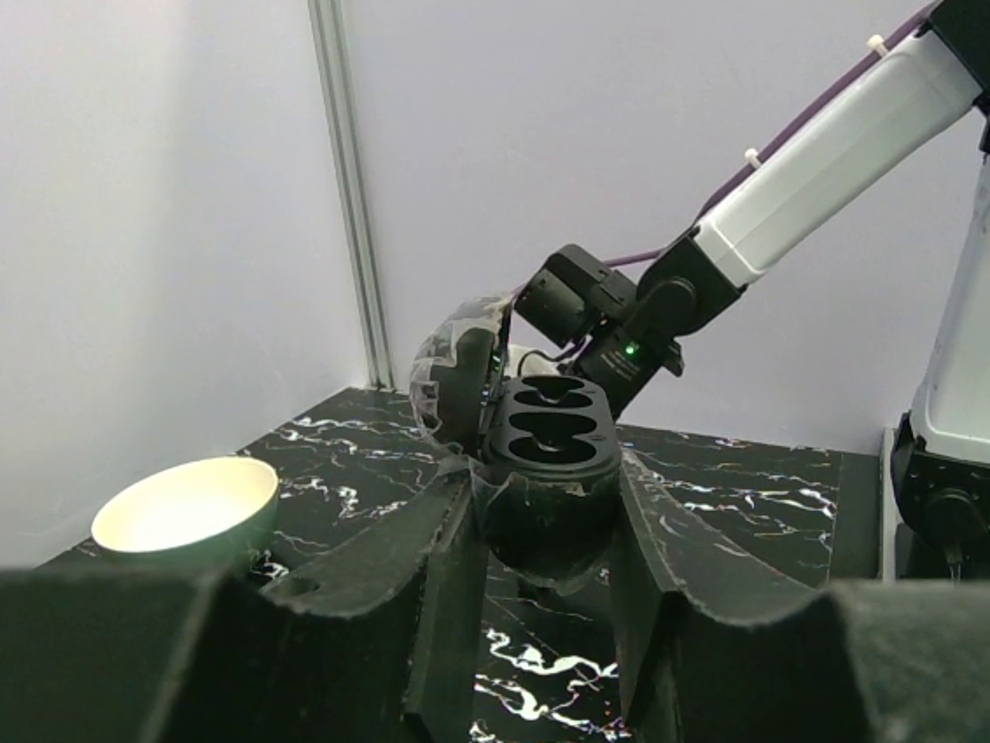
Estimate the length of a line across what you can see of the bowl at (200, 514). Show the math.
True size ≈ 15.6 cm
Opposite edges: (98, 513), (275, 513)
Size in pixels = 275 - 98 = 177 px
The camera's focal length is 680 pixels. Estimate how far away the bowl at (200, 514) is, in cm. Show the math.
Depth = focal length · true size / size in pixels = 680 · 15.6 / 177 = 59.9 cm
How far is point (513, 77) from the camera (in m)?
0.833
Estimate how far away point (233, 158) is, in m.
0.811
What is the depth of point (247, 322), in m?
0.860
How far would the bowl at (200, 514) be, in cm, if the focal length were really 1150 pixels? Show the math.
Depth = focal length · true size / size in pixels = 1150 · 15.6 / 177 = 101.4 cm
